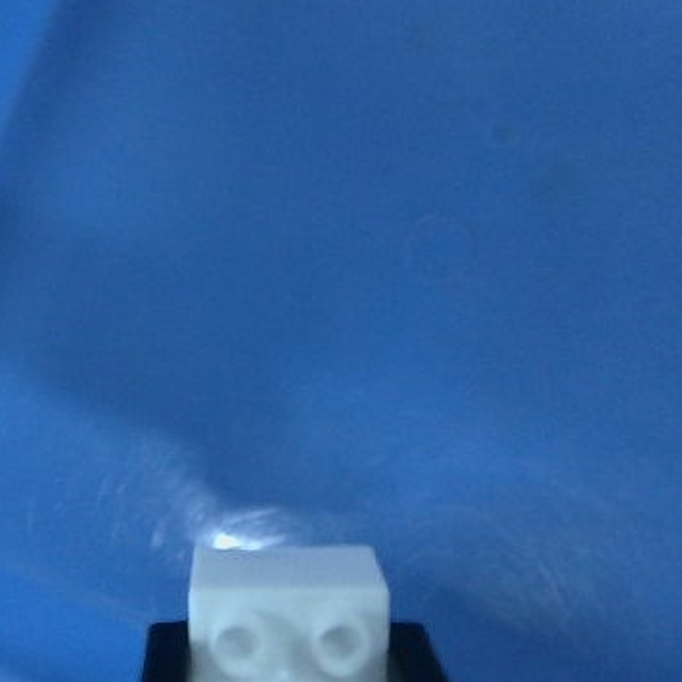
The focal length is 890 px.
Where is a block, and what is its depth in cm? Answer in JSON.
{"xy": [290, 623], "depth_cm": 14.1}
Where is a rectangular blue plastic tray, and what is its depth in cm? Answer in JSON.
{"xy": [393, 221], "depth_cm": 21.3}
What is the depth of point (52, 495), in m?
0.23
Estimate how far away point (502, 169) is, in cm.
21.0
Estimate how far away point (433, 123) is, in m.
0.21
